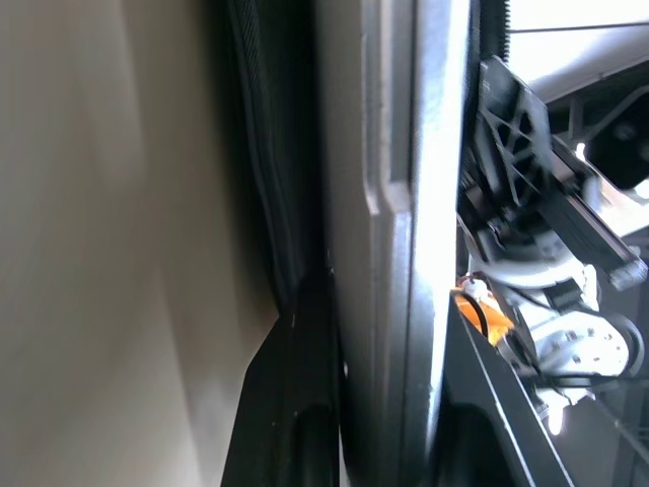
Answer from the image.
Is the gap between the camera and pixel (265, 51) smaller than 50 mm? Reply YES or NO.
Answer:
NO.
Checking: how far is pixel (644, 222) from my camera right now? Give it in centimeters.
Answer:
Roughly 18.4 cm.
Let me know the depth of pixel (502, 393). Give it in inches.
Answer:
Roughly 2.4 in.
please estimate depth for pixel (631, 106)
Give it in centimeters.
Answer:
Roughly 18.1 cm.
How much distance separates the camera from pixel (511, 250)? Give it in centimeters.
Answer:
Roughly 20.2 cm.
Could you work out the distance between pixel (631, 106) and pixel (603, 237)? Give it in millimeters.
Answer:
Roughly 68 mm.
